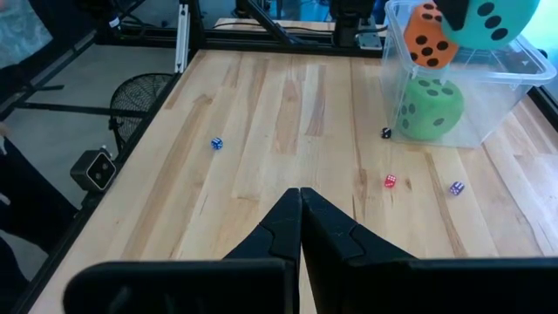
Camera's view: is rightward or leftward the way to push the small blue die at pixel (x=215, y=142) so it ends up touching the green die at pixel (x=431, y=108)?
Answer:
rightward
If you traced a finger across the picture starting from its right side, would it hit the green die at pixel (x=431, y=108) after the small blue die at pixel (x=215, y=142)?
Answer:
no
